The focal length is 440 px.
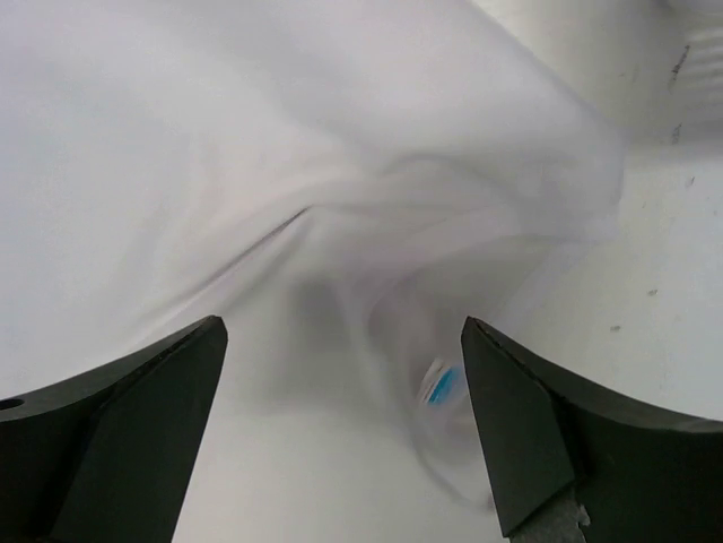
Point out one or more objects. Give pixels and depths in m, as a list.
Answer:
- small blue hem tag [443,386]: 0.206 m

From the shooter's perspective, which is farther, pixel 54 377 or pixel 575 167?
pixel 54 377

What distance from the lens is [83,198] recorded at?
0.185 metres

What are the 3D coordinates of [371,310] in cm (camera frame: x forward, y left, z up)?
(19.7, -0.4, -1.4)

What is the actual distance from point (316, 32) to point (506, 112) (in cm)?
7.8

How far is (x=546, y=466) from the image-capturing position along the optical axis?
84mm

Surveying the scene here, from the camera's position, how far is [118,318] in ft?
0.661

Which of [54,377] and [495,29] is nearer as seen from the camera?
[495,29]

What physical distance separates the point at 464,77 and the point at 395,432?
0.160m

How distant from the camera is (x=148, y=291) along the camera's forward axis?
19.7cm

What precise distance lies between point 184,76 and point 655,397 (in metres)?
0.248

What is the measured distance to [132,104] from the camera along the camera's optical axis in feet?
0.568

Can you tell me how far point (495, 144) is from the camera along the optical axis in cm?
17.4

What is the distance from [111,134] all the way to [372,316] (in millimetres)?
131

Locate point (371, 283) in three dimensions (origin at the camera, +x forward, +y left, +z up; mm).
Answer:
(193, -4, -2)

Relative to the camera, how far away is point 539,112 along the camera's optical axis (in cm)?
16.9

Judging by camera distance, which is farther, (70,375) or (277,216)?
(70,375)

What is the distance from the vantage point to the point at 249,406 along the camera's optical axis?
214mm
